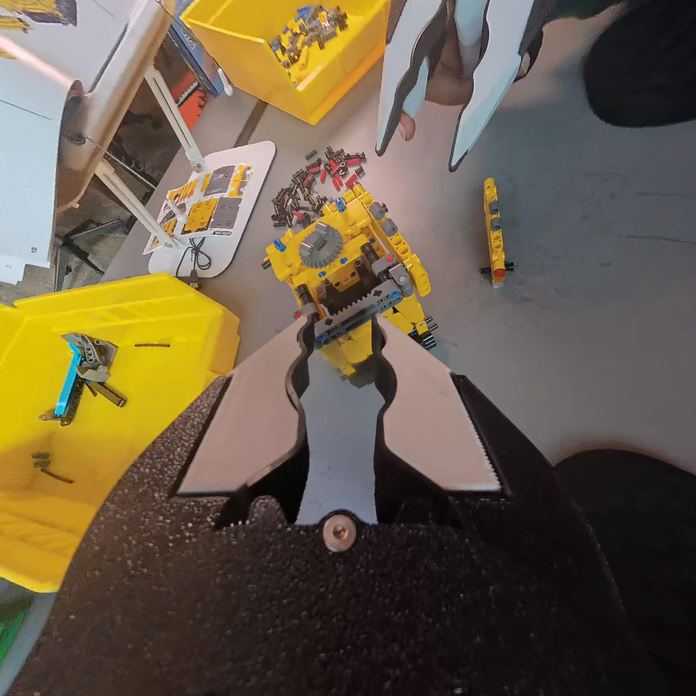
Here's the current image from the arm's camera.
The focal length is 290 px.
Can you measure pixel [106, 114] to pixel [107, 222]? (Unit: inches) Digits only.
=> 86.7
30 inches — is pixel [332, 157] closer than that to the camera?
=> yes
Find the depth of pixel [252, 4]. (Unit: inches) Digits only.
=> 18.6
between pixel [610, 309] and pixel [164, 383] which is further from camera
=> pixel [164, 383]
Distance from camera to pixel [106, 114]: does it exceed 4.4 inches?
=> yes
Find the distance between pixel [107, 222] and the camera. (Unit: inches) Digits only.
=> 74.3
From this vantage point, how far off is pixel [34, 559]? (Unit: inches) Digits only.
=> 7.4
